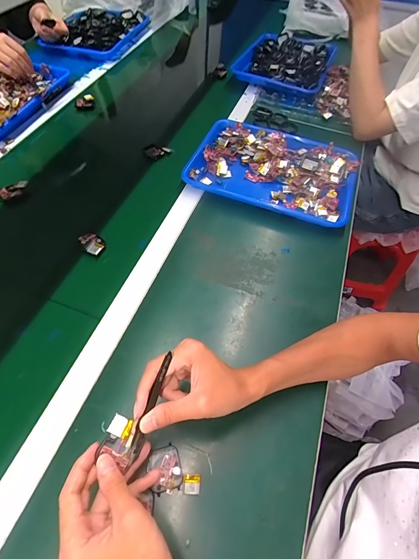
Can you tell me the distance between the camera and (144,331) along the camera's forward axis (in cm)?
47.5

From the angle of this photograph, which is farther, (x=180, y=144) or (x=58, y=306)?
(x=180, y=144)

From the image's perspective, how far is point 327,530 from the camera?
0.449 meters

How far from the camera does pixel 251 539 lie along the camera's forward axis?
1.142 feet

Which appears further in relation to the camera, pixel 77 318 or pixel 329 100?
pixel 329 100

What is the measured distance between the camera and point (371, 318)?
444 mm

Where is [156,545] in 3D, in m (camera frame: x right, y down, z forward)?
(-0.044, 0.226, 0.274)

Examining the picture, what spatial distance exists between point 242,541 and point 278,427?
12.5 cm

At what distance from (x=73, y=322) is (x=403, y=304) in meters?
1.299

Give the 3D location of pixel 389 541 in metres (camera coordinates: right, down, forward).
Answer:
(0.191, 0.277, 0.342)

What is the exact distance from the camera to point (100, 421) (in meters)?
0.405

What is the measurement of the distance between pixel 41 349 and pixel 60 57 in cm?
91.4

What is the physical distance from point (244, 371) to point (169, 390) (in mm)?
86

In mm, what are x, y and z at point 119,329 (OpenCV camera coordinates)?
(-132, 74, 473)

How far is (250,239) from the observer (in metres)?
0.595

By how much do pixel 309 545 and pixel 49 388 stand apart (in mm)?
423

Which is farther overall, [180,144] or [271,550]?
[180,144]

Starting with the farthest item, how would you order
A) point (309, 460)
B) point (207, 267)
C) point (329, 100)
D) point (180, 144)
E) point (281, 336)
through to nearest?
point (180, 144) → point (329, 100) → point (207, 267) → point (281, 336) → point (309, 460)

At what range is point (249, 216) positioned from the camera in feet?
2.131

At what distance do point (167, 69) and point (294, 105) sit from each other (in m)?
1.143

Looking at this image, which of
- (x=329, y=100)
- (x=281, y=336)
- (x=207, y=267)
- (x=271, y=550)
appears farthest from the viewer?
(x=329, y=100)

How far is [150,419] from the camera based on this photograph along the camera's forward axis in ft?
1.053

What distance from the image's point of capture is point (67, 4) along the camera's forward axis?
1.121m
